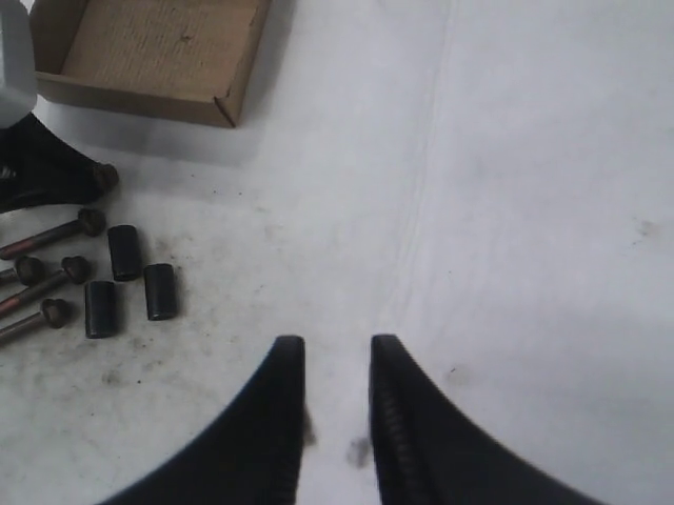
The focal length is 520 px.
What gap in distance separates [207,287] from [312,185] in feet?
0.321

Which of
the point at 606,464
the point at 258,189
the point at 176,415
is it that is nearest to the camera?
the point at 606,464

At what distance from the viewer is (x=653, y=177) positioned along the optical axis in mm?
333

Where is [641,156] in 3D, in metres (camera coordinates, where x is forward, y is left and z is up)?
(0.338, -0.198, 0.048)

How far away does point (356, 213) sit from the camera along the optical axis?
13.64 inches

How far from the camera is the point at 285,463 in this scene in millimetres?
84

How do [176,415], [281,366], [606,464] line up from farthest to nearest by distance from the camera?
[176,415]
[606,464]
[281,366]

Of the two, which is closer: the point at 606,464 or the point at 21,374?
the point at 606,464

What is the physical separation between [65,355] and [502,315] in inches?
11.00

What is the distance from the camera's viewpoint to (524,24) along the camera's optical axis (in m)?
0.375

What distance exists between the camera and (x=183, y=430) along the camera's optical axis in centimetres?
31.6

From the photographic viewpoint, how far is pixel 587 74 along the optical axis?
359 millimetres

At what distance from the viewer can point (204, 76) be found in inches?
15.23

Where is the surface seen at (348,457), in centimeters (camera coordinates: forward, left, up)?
(30.3, -0.6, -13.3)

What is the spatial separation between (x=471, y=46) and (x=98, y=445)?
36.4 centimetres

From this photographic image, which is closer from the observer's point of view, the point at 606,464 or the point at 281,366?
the point at 281,366

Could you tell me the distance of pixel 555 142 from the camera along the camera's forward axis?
0.347 meters

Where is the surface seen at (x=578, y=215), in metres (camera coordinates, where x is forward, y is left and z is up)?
(0.331, -0.154, 0.009)

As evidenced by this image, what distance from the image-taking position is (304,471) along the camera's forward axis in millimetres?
303

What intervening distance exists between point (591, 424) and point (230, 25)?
365 millimetres

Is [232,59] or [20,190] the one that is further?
[232,59]

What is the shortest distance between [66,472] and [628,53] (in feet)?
1.501

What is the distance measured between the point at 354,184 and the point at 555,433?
19.4cm
